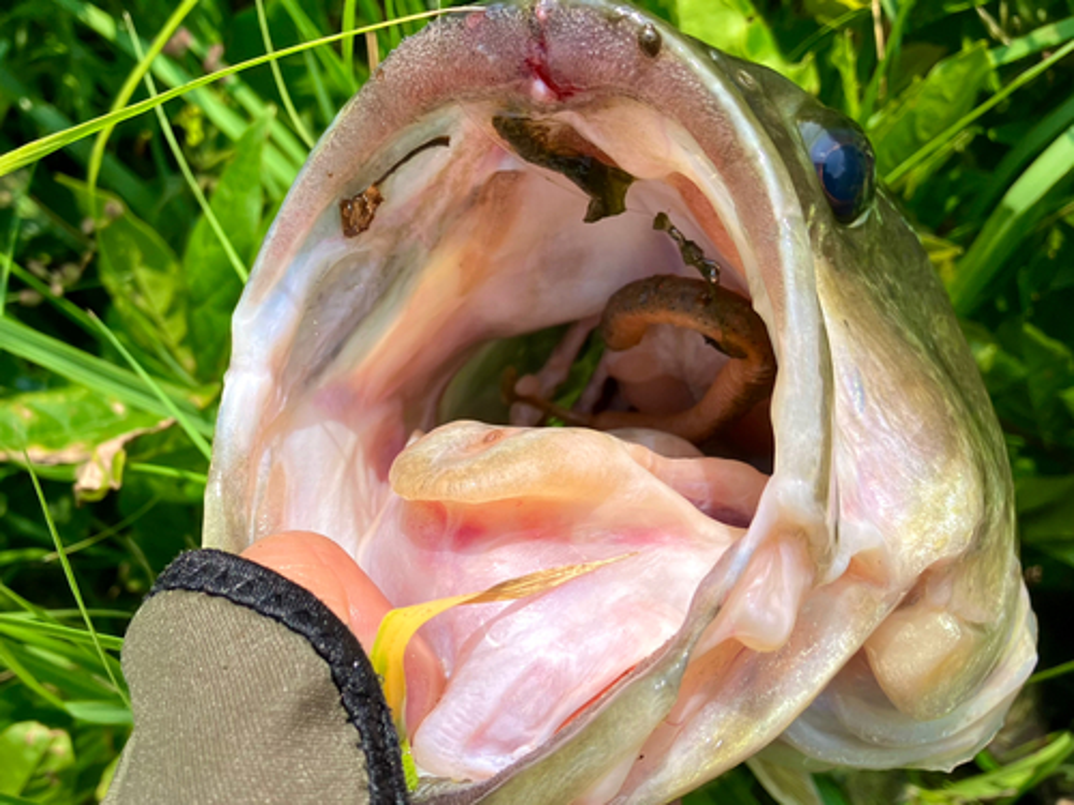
the brown debris in mouth at column 372, row 196 long side: 2.1 cm
lens-to-brown debris in mouth at column 372, row 196 distance: 24.8 cm
